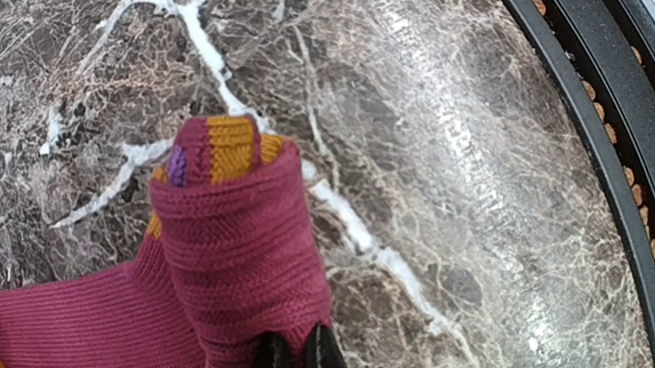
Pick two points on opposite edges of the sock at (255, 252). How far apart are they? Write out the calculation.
Physical span ≈ 3.5 cm
Edge pixels: (172, 273), (313, 238)
Span in the image = √((313 − 172)² + (273 − 238)²) = 145 px
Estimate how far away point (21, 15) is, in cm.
15.5
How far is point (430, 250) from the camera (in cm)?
10.3
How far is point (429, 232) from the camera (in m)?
0.105
